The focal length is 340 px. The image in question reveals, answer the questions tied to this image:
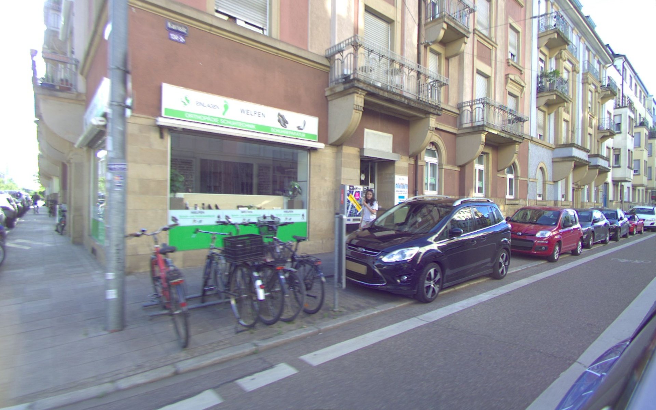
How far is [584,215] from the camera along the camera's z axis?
13482mm

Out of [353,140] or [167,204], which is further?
[353,140]

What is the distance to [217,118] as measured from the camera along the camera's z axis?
23.5 feet

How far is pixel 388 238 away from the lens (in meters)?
5.37

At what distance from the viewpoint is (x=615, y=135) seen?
29218 millimetres

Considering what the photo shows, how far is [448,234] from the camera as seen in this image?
5770 mm

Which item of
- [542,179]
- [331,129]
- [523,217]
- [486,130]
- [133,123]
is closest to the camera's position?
[133,123]

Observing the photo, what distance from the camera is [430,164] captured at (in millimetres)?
12894

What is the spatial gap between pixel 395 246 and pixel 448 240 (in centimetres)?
110

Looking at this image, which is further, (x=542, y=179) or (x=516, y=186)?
(x=542, y=179)

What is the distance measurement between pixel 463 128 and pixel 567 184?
14647mm

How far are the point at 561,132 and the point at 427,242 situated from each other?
21194mm

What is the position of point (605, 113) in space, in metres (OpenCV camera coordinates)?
(24.87, -7.45, 29.91)

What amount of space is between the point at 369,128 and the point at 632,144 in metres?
36.9

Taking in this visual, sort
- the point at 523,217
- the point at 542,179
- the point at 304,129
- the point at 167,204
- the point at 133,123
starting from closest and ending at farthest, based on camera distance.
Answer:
1. the point at 133,123
2. the point at 167,204
3. the point at 304,129
4. the point at 523,217
5. the point at 542,179

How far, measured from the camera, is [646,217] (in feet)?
65.2

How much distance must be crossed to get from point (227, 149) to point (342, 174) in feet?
15.4

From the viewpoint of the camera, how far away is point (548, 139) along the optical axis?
2016 cm

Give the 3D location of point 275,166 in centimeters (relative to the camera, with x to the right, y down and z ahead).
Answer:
(-194, -133, 1365)

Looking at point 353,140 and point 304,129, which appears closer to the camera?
point 304,129

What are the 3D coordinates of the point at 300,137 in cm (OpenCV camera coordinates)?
(-58, -155, 857)

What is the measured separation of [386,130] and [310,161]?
2.97m

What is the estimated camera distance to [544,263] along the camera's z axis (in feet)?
29.8
